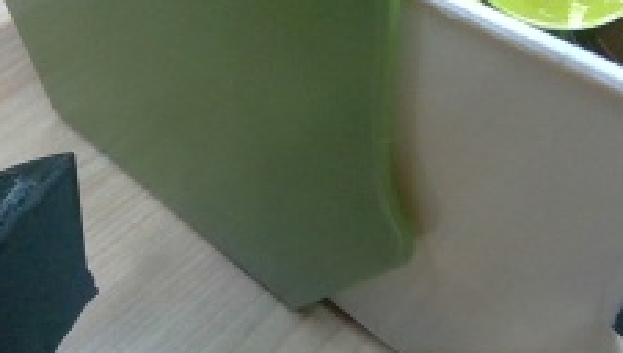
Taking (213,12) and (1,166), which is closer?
(213,12)

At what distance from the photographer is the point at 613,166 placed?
72 mm

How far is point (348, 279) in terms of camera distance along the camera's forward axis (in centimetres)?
13.4

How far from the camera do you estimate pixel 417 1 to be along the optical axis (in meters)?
0.075

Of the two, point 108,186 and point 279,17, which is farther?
point 108,186

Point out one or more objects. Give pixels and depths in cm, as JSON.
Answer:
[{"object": "green sleeve", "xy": [180, 45], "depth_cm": 11.9}]

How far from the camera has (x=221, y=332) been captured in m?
0.170

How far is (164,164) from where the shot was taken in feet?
0.555

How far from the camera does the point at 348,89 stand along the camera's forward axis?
0.091 metres

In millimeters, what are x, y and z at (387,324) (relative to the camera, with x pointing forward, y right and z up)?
(157, 19, -38)

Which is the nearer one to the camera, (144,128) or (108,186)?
(144,128)

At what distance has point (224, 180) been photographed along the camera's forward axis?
5.77 inches

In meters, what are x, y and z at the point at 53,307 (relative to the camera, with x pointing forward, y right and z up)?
(0.084, -0.037, -0.019)

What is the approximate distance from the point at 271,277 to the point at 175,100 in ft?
0.192

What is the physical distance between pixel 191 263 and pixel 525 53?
0.135m

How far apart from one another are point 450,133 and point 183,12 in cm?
5.7

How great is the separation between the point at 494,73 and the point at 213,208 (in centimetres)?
10.4

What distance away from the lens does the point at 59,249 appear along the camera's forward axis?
0.086m
